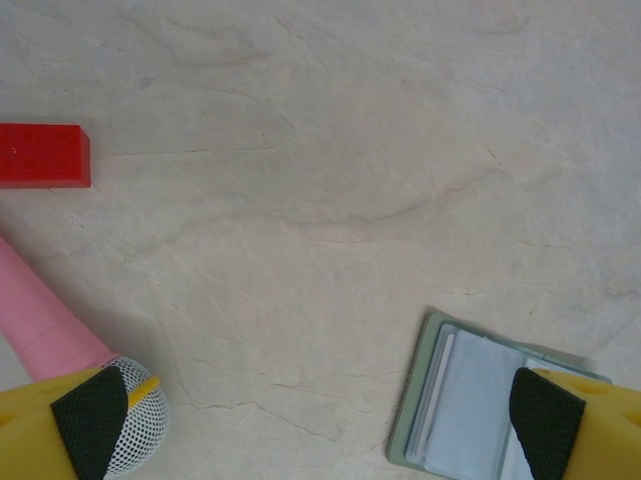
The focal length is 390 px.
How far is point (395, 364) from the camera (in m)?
0.270
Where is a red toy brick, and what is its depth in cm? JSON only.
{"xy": [41, 155], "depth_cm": 21.2}
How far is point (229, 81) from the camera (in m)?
0.265
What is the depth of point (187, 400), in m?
0.233
